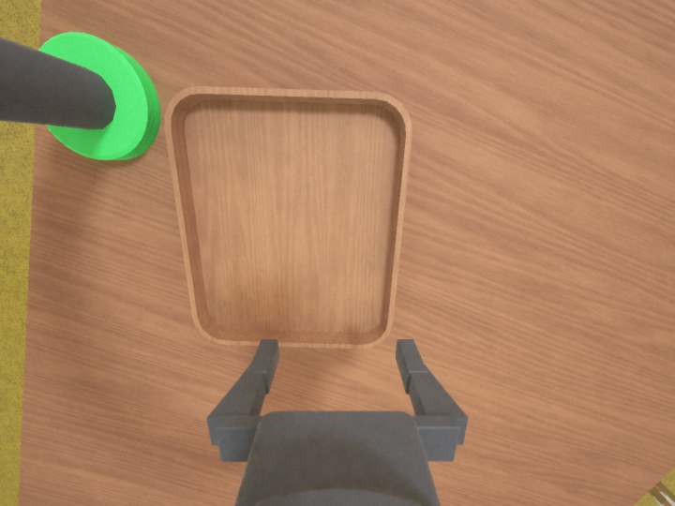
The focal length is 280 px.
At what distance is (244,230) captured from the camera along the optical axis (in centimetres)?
26.7

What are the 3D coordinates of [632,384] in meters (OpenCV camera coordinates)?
(0.340, 0.152, 0.322)

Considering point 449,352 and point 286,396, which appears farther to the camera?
point 286,396

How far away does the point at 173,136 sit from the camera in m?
0.225

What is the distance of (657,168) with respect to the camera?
0.816 feet

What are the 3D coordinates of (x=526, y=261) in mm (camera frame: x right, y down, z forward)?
(187, 9, 277)

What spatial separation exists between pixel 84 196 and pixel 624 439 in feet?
2.177

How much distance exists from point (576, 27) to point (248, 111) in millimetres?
267

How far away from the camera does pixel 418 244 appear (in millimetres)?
272

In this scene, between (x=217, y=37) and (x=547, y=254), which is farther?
(x=547, y=254)

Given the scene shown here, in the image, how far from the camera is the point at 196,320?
274 millimetres

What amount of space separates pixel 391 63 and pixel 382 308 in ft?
0.726

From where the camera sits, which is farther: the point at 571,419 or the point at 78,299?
the point at 571,419

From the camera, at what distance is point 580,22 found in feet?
0.709

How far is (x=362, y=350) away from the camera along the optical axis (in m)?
0.311

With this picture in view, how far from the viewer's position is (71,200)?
10.31 inches

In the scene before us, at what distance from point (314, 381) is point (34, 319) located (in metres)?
0.312

